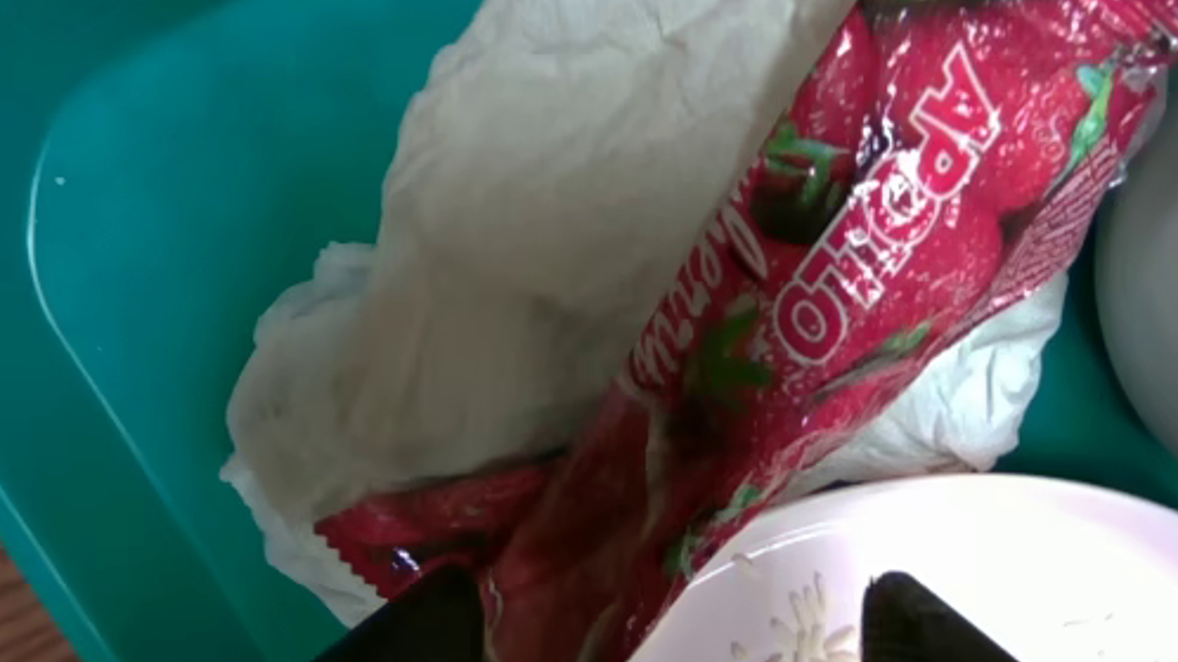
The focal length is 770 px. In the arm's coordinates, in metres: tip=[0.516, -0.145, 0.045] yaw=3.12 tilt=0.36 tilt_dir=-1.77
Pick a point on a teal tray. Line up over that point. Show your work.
Teal tray: pixel (171, 53)
Where the gripper would land: (668, 602)
Offset right in the image ≈ -0.081 m
Offset up in the image ≈ 0.076 m
Image right, in the arm's axes = (cos(yaw), sin(yaw)) = (cos(3.12), sin(3.12)) = (-1.000, 0.022)
Image up, in the arm's axes = (-sin(yaw), cos(yaw)) = (-0.022, -1.000)
Move = offset right · image right + offset up · image up = -0.081 · (-1.000, 0.022) + 0.076 · (-0.022, -1.000) = (0.079, -0.078) m
New position = tip + move = (0.516, -0.145) + (0.079, -0.078) = (0.595, -0.223) m
Distance to move = √(0.079² + (-0.078)²) = 0.111 m
Lined up before the move (within 0.02 m)? 0.111 ≥ 0.02, so no
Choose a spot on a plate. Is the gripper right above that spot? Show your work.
Plate: pixel (1164, 627)
Where the gripper would land: (668, 602)
Offset right in the image ≈ 0.093 m
Offset up in the image ≈ -0.024 m
Image right, in the arm's axes = (cos(yaw), sin(yaw)) = (cos(3.12), sin(3.12)) = (-1.000, 0.022)
Image up, in the arm's axes = (-sin(yaw), cos(yaw)) = (-0.022, -1.000)
Move = offset right · image right + offset up · image up = 0.093 · (-1.000, 0.022) + (-0.024) · (-0.022, -1.000) = (-0.092, 0.026) m
New position = tip + move = (0.516, -0.145) + (-0.092, 0.026) = (0.424, -0.119) m
Distance to move = √((-0.092)² + 0.026²) = 0.096 m
Lined up (within 0.02 m)? 0.096 ≥ 0.02, so no
